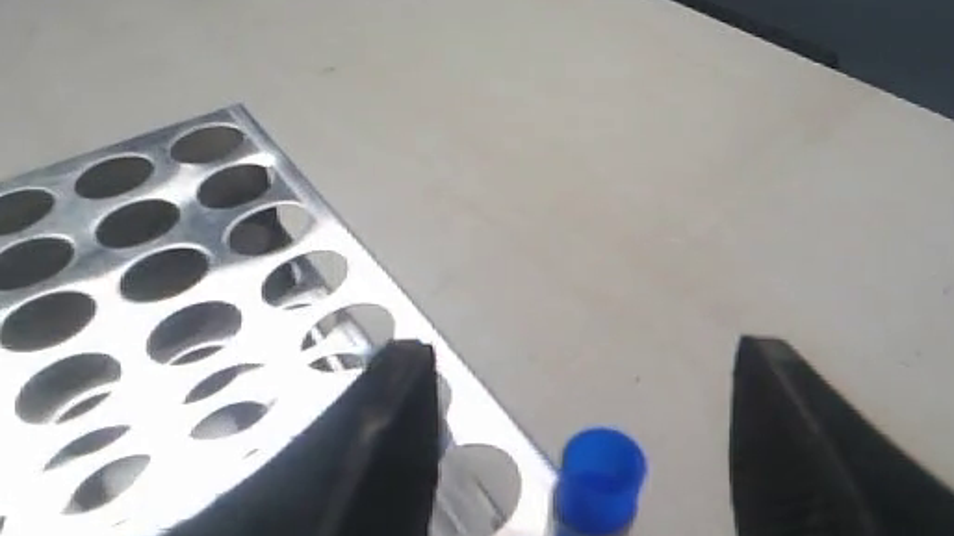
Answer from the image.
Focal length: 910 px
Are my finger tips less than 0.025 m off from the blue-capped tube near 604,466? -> Yep.
